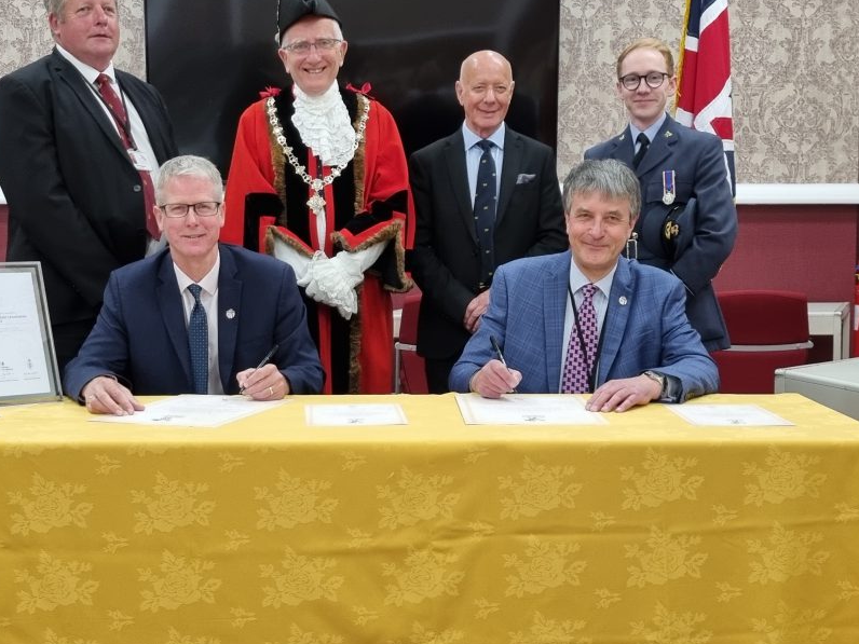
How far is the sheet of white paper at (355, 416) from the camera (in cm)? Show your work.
Edges: (305, 416), (403, 413)
Actual size ≈ 18.2 cm
Size in pixels = sqrt((403 - 305)^2 + (416 - 413)^2) = 98 px
Focal length ≈ 1020 px
Distance = focal length * actual size / size in pixels = 1020 * 18.2 / 98 = 189.4 cm
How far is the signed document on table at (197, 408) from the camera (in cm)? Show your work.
Edges: (92, 417), (281, 402)
Actual size ≈ 35.9 cm
Size in pixels = sqrt((281 - 92)^2 + (417 - 402)^2) = 190 px
Distance = focal length * actual size / size in pixels = 1020 * 35.9 / 190 = 192.7 cm
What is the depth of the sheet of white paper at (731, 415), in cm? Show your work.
Edges: (670, 406), (791, 424)
Actual size ≈ 22.4 cm
Size in pixels = sqrt((791 - 670)^2 + (424 - 406)^2) = 122 px
Distance = focal length * actual size / size in pixels = 1020 * 22.4 / 122 = 187.3 cm
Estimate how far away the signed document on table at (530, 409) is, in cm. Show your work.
Edges: (460, 412), (599, 414)
Actual size ≈ 26.2 cm
Size in pixels = sqrt((599 - 460)^2 + (414 - 412)^2) = 139 px
Distance = focal length * actual size / size in pixels = 1020 * 26.2 / 139 = 192.3 cm
